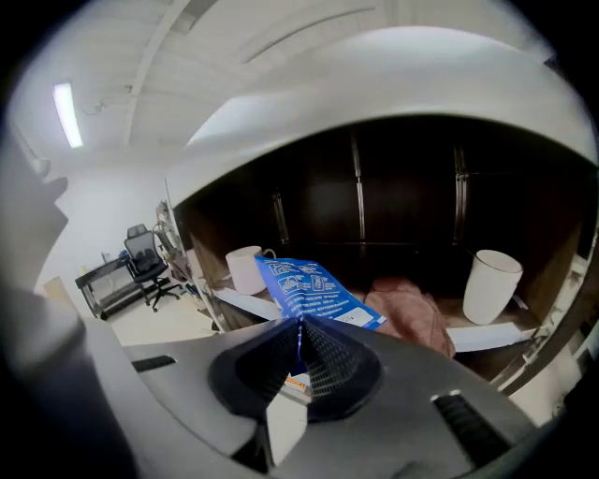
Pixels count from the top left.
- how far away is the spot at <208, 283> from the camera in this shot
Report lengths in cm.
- Looks like 34.7 cm.
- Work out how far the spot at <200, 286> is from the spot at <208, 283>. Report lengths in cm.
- 2.4 cm
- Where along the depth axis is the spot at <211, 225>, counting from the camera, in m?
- The spot at <211, 225> sits about 0.371 m away.
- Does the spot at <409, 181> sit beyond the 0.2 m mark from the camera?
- Yes.
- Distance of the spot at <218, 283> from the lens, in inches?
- The spot at <218, 283> sits about 14.3 in away.
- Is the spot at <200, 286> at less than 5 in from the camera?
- No.
